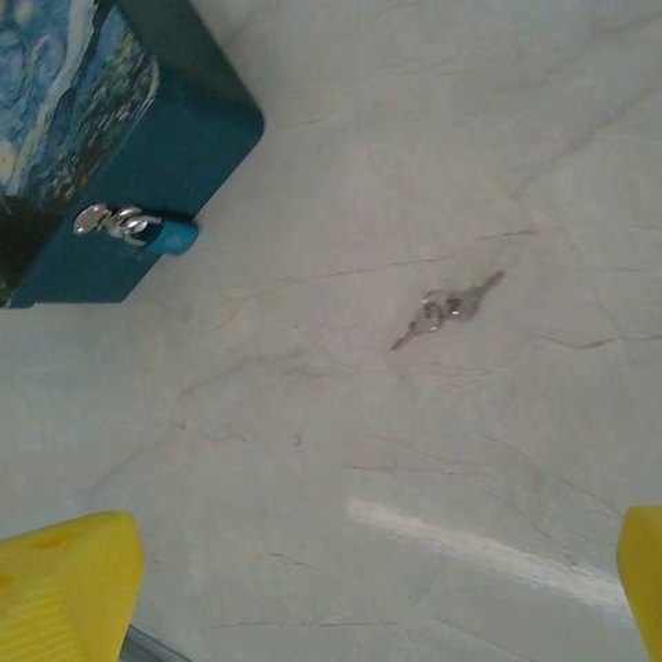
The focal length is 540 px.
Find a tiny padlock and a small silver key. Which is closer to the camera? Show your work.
Tiny padlock: at (142, 228), depth ≈ 29.6 cm
Small silver key: at (448, 308), depth ≈ 24.9 cm
Comparison: 24.9 < 29.6
Answer: small silver key
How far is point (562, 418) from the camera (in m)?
0.227
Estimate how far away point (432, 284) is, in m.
0.252
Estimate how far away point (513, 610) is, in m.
0.240
